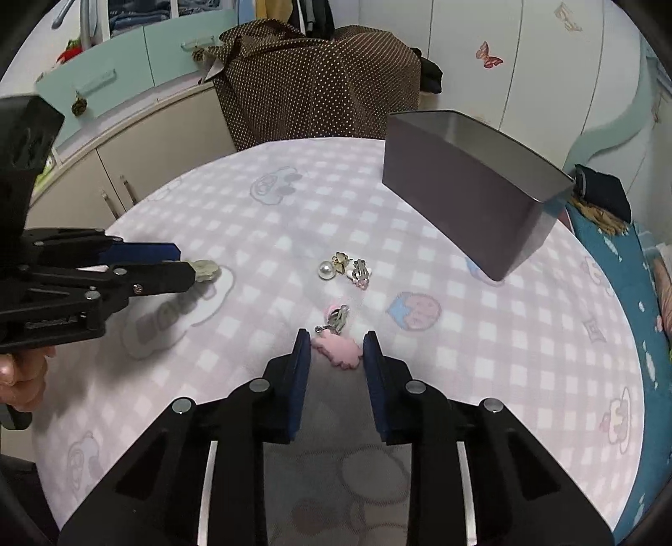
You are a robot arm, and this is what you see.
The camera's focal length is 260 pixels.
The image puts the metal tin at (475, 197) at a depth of 14.2 cm.
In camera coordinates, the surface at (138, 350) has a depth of 12.7 cm.
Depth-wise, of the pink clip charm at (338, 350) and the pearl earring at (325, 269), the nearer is the pink clip charm.
